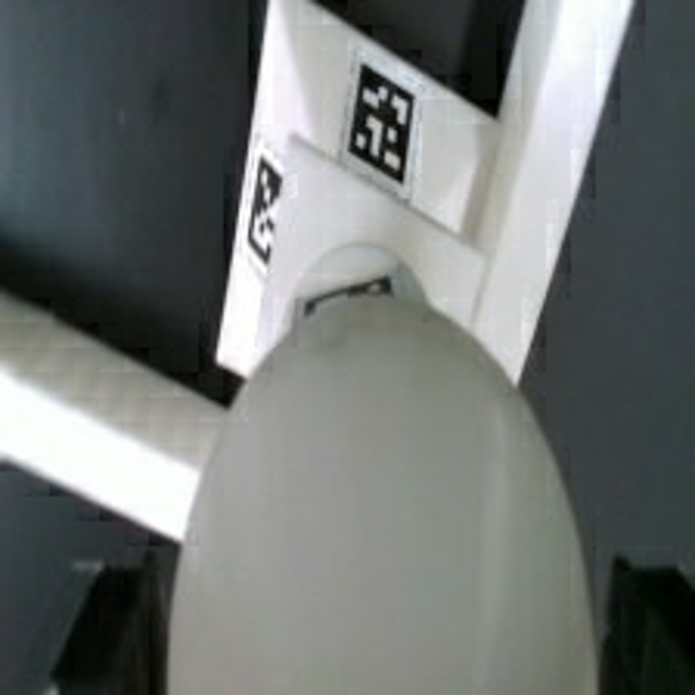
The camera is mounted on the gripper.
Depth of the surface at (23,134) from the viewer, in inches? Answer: 7.2
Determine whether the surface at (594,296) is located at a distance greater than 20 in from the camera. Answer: No.
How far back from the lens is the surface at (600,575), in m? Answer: 0.237
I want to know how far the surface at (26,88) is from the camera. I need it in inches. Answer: 7.1
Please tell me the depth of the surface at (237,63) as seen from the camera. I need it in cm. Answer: 18.0
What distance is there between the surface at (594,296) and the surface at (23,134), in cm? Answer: 22.7
